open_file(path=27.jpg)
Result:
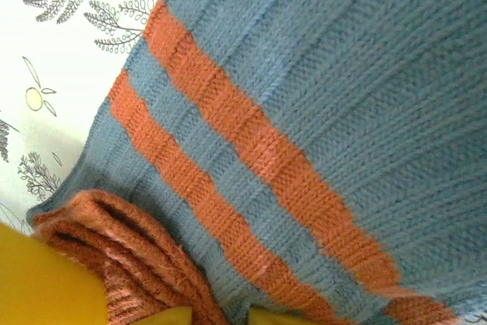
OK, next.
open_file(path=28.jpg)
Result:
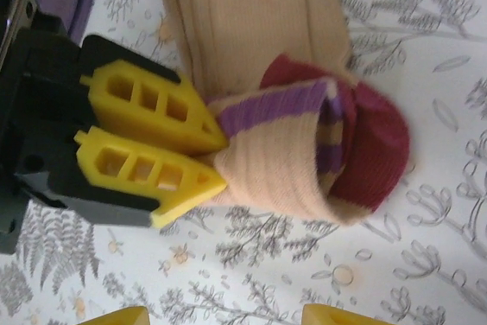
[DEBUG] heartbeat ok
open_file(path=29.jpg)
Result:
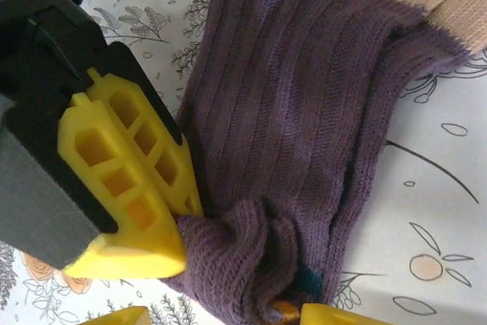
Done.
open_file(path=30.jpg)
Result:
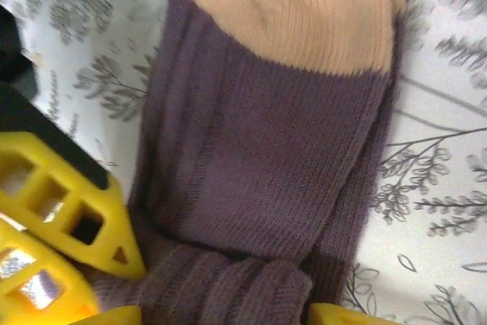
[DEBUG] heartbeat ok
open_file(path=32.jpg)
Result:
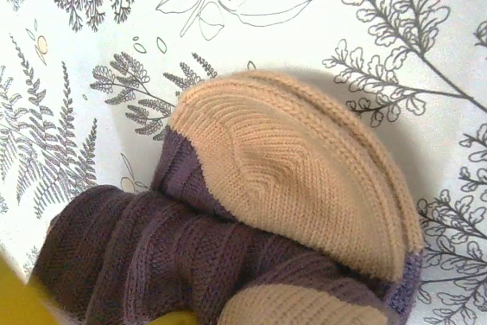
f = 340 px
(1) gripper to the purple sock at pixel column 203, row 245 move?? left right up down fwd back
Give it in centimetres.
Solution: 0.6 cm to the left, 2.1 cm up, 0.6 cm forward
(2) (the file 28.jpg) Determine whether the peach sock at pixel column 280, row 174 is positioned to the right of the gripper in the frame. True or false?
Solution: true
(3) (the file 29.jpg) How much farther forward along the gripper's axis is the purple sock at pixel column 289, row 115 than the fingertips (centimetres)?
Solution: 4.6 cm
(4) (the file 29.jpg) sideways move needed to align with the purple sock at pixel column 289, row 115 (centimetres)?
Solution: 2.2 cm to the right
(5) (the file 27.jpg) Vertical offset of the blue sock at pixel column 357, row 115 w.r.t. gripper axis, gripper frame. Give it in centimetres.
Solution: 5.9 cm up
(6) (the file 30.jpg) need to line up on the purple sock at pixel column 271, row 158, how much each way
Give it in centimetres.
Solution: 1.5 cm to the right, 3.7 cm up
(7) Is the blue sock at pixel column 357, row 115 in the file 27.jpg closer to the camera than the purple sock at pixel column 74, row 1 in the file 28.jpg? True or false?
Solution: true
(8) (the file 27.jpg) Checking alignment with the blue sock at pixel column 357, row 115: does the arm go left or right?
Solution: right
